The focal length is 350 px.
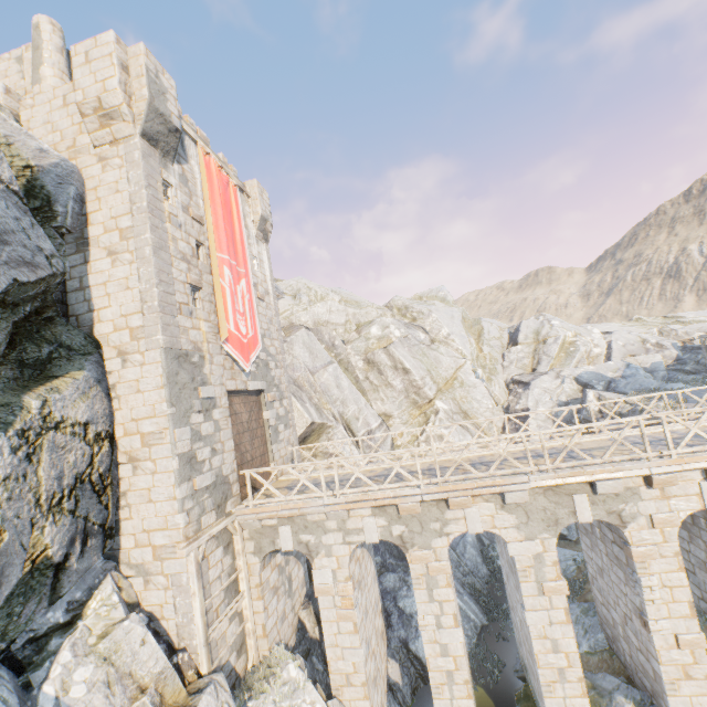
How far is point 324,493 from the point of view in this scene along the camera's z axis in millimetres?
10977

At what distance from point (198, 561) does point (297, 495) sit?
314 cm

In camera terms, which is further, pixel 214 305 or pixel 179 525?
pixel 214 305

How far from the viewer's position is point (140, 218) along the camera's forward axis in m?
10.3

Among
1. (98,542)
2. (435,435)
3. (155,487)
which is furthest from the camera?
(435,435)

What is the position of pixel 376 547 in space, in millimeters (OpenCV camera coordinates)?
(1100, 9418, 17172)

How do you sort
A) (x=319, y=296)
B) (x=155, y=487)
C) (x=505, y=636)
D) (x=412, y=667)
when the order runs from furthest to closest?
(x=319, y=296), (x=505, y=636), (x=412, y=667), (x=155, y=487)

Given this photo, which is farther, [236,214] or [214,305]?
[236,214]

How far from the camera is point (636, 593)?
9625mm

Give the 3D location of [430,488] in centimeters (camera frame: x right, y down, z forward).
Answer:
(224, 396, 1034)

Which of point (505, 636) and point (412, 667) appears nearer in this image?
point (412, 667)

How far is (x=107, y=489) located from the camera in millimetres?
9211

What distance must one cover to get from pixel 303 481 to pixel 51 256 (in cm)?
896

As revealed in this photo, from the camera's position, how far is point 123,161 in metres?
10.6

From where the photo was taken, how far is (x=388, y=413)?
2591cm

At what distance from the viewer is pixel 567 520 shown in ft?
32.3

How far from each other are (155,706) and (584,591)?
16512 millimetres

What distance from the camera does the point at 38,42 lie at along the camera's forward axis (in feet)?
45.3

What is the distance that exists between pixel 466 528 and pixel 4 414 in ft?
36.9

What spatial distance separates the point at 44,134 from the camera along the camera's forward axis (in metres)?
11.2

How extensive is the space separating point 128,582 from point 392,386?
20004 mm

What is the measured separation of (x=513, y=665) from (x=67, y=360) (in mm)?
18361

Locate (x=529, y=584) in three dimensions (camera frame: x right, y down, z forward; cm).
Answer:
(495, 650, 992)
